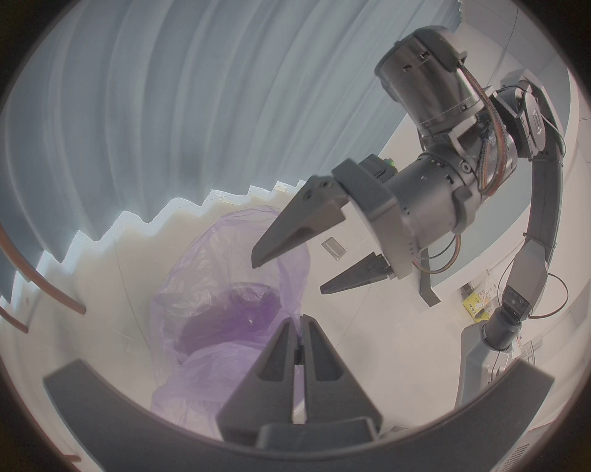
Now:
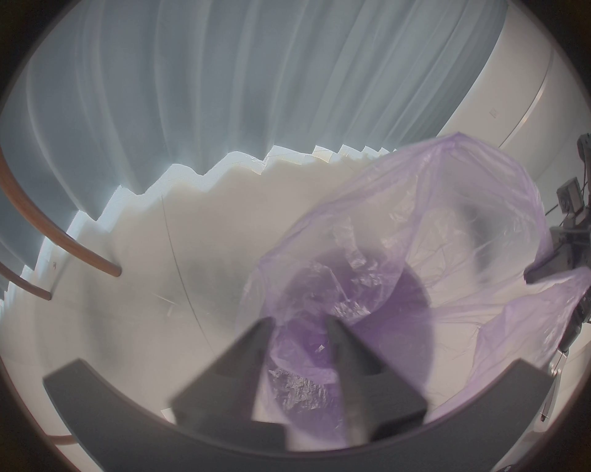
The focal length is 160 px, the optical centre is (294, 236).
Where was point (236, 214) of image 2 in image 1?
[177, 257]
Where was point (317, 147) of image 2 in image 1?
[252, 187]
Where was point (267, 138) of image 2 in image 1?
[202, 186]
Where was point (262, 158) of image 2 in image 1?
[200, 203]
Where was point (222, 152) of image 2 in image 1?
[164, 201]
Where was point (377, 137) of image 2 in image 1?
[311, 170]
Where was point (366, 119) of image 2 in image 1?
[297, 157]
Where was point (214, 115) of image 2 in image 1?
[154, 172]
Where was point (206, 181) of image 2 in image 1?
[152, 227]
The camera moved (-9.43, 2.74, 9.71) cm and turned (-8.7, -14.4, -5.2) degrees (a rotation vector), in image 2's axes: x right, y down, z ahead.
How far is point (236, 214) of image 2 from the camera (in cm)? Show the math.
Same point in image 1: (177, 257)
Lens distortion: too large to triangulate
Depth by eye ≈ 44.3 cm
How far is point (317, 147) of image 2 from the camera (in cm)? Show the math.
Same point in image 1: (252, 187)
Lens distortion: too large to triangulate
Depth by eye ≈ 72.3 cm
